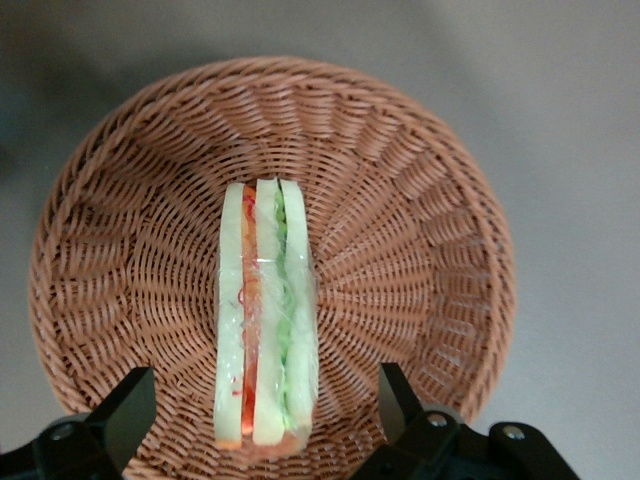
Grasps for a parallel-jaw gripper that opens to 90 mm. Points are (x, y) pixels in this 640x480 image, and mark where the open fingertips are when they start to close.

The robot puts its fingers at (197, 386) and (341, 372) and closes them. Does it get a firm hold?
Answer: Yes

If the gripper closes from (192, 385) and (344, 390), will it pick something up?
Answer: Yes

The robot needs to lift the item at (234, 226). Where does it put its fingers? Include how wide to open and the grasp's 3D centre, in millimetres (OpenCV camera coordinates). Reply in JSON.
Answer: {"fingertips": [[189, 347], [341, 322]], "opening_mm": 79, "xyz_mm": [-29, 46, 198]}

